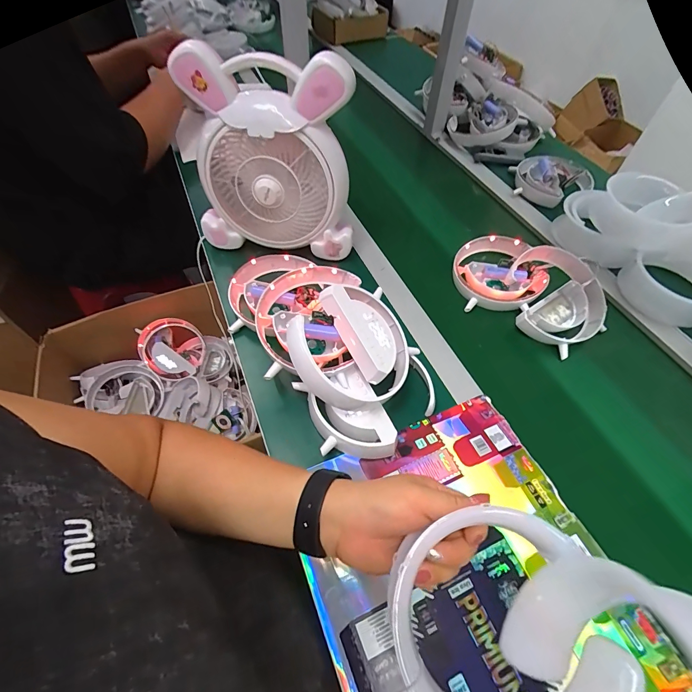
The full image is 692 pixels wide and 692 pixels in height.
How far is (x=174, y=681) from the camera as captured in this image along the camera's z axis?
0.563ft

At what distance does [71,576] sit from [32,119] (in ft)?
2.850

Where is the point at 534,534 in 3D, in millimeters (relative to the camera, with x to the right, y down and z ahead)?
(126, 126, 241)

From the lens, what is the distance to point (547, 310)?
1.809 ft

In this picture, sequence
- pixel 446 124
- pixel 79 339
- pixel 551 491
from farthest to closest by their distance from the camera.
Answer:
1. pixel 79 339
2. pixel 446 124
3. pixel 551 491

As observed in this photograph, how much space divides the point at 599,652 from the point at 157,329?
106.8 centimetres

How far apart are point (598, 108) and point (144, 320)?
6.819 ft

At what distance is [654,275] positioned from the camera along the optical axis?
59.6 centimetres

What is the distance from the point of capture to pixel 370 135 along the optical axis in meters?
0.754

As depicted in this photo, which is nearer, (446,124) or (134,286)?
(446,124)

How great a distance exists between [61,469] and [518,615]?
305 millimetres

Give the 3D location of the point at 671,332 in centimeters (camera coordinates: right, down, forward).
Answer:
(51.0, -2.1, 56.3)

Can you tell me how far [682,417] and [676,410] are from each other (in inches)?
0.57

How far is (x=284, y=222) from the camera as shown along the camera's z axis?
0.574 metres

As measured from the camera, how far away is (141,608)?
0.179 m

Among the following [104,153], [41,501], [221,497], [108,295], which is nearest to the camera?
[41,501]

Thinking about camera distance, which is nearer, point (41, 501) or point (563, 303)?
point (41, 501)

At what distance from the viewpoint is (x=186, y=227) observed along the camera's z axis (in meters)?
0.947

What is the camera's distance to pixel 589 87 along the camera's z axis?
5.354 ft

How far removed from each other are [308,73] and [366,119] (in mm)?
302

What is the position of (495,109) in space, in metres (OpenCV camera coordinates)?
(0.333, -0.526, 0.800)

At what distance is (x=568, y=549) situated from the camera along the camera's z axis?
0.761 feet

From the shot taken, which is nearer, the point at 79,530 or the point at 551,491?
the point at 79,530
